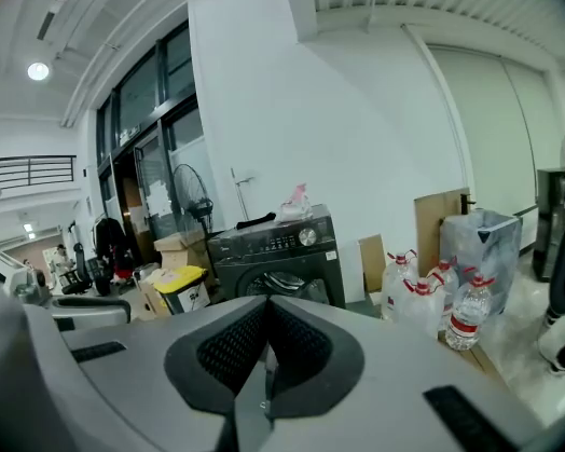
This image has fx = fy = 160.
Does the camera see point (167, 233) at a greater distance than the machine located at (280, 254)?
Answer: Yes
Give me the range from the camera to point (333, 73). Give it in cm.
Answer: It's about 107.5 centimetres away.
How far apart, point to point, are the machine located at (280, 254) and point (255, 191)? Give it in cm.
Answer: ~89.9 centimetres
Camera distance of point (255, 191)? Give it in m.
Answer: It's about 1.437 metres away.
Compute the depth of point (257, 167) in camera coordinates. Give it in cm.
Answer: Maybe 138.8 centimetres.
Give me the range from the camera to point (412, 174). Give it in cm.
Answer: The camera is 115.0 centimetres from point (412, 174).
